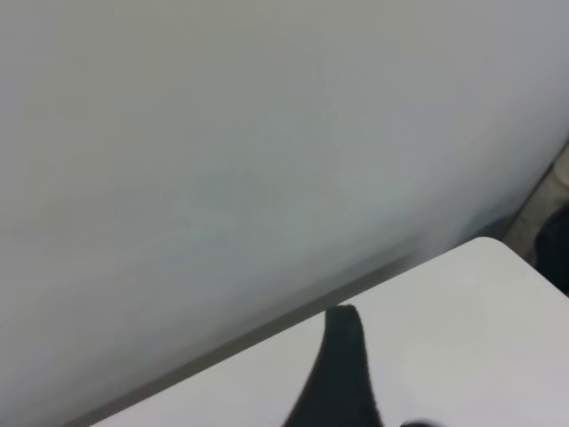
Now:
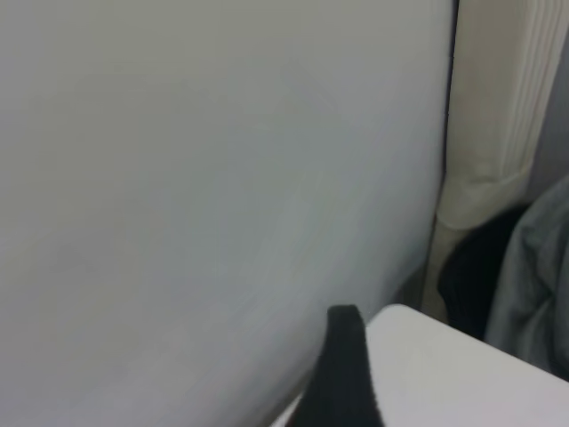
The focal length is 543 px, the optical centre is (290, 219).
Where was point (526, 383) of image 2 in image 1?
out of view
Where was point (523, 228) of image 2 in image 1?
out of view
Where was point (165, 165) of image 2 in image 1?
out of view
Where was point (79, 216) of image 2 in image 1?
out of view
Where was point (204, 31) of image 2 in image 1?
out of view
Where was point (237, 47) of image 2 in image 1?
out of view
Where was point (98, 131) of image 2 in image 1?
out of view
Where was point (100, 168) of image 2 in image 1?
out of view
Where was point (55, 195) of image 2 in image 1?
out of view
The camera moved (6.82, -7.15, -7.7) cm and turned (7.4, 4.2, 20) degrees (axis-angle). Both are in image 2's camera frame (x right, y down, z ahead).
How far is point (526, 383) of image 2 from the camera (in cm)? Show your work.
Match in image 1: out of view, so can't triangulate
Estimated depth ≈ 63.7 cm
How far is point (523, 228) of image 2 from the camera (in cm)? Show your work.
Match in image 1: out of view, so can't triangulate
Estimated depth ≈ 77.9 cm
